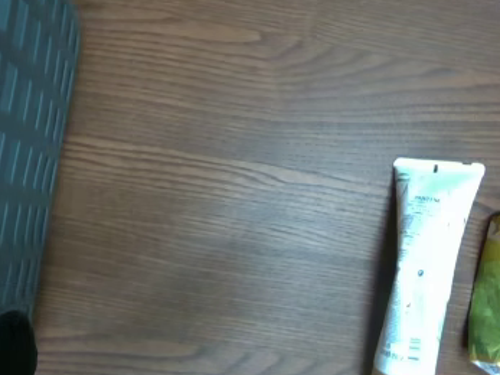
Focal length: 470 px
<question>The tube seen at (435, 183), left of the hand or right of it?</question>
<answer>That's right.</answer>
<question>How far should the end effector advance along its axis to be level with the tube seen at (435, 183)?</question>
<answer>I'd say 11.1 inches.</answer>
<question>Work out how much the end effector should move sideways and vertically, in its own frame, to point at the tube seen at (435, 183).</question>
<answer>It's 5.4 inches to the right and 4.4 inches down.</answer>
